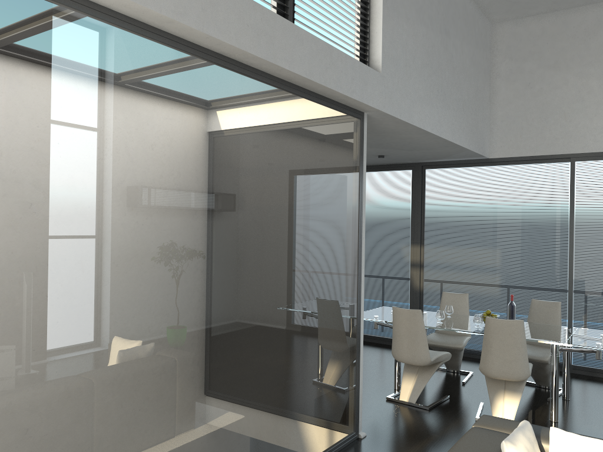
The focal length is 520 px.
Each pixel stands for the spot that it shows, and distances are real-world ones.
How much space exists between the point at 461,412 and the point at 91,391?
3.77 m

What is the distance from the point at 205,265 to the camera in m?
2.84

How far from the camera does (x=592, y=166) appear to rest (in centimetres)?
632

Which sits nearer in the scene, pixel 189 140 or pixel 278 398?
pixel 189 140

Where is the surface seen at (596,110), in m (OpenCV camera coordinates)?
(3.55, -1.39, 6.30)

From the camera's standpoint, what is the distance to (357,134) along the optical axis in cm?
425

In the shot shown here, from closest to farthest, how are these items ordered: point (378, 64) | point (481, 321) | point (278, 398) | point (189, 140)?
1. point (189, 140)
2. point (278, 398)
3. point (378, 64)
4. point (481, 321)

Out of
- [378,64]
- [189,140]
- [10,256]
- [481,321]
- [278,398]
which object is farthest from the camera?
[481,321]

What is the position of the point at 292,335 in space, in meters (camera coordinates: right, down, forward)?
(-0.06, 0.74, 3.53)

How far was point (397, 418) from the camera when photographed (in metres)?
4.79

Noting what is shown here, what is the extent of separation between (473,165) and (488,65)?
1.32 metres

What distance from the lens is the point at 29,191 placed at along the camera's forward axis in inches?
80.4

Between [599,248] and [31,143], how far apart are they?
20.6 ft

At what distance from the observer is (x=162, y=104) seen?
2582 mm

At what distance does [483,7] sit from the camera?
21.3 feet

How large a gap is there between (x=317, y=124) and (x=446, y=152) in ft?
10.8

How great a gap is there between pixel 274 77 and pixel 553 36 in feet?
16.0

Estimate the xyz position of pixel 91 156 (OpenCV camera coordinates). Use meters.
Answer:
(-0.91, -0.30, 2.26)

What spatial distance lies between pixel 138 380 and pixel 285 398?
4.14 feet

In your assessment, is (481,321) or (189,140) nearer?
(189,140)

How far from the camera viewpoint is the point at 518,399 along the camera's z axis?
4.75 m

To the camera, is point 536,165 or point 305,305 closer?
point 305,305

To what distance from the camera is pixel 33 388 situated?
2062 mm
